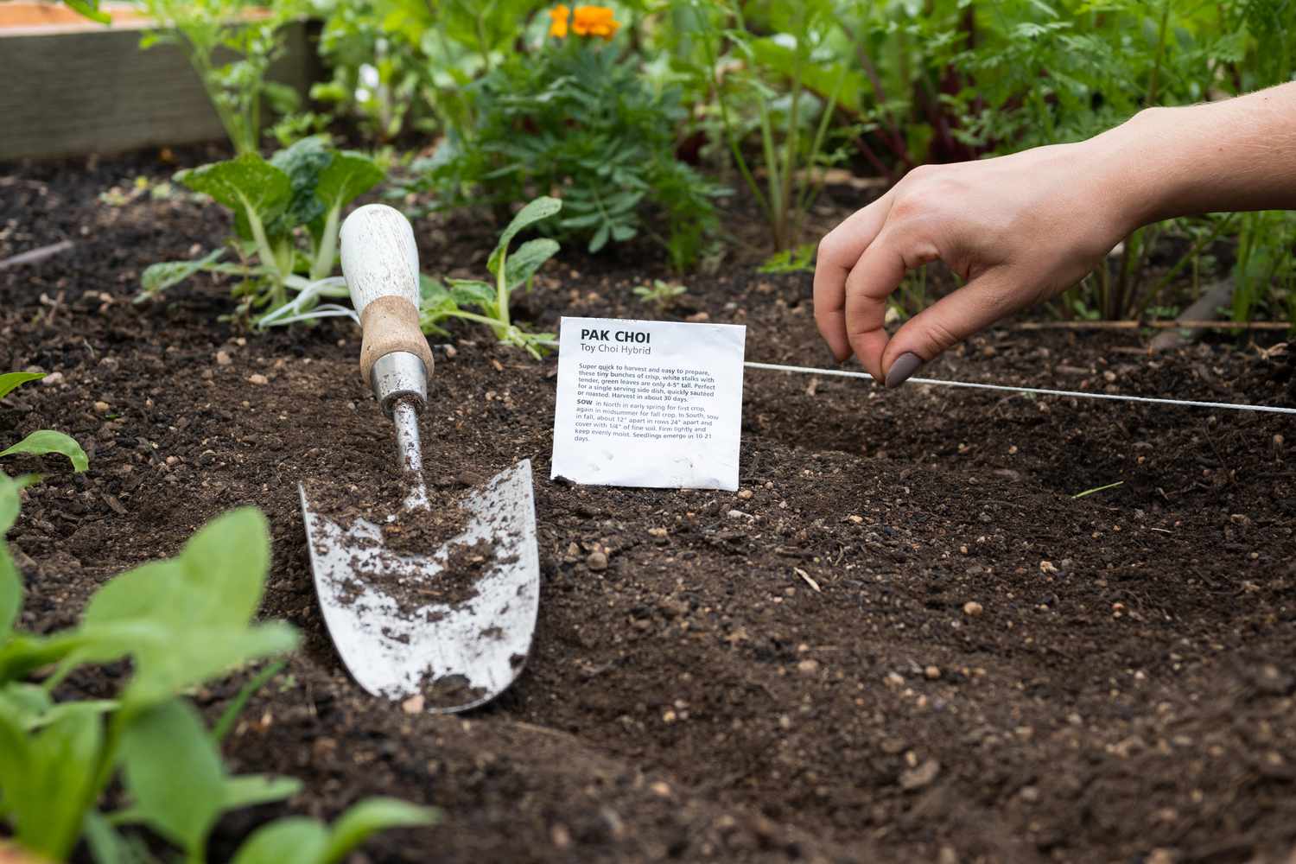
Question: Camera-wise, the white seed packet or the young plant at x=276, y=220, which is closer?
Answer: the white seed packet

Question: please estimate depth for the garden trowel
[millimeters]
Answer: 603 mm

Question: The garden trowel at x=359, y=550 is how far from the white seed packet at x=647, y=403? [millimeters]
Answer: 143 mm

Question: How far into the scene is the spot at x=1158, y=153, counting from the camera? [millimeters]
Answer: 597 mm

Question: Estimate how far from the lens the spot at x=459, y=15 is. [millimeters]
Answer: 955 mm

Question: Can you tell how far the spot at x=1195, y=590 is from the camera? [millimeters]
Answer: 604 mm

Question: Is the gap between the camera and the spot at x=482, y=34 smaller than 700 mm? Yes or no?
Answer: no

